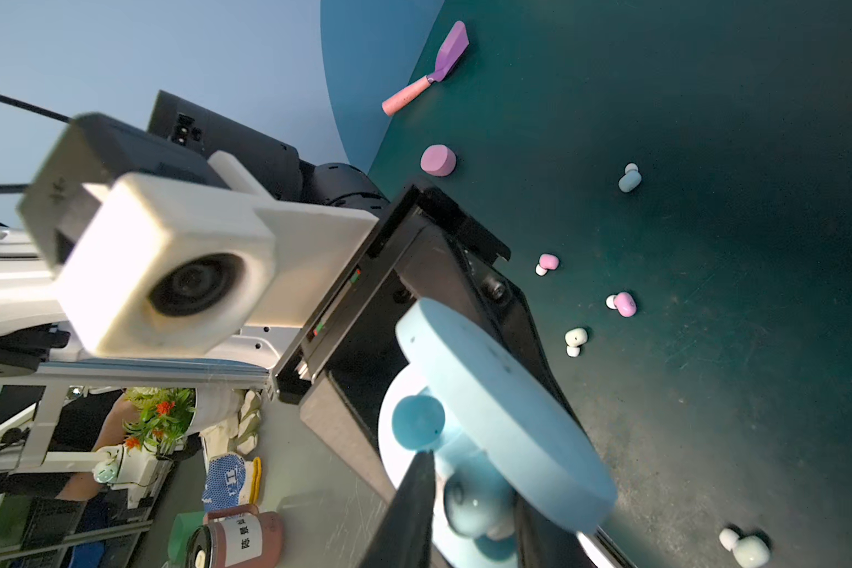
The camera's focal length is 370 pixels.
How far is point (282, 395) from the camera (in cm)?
14.5
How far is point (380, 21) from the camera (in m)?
0.681
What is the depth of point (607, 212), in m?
0.386
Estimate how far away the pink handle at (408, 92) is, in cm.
68.5
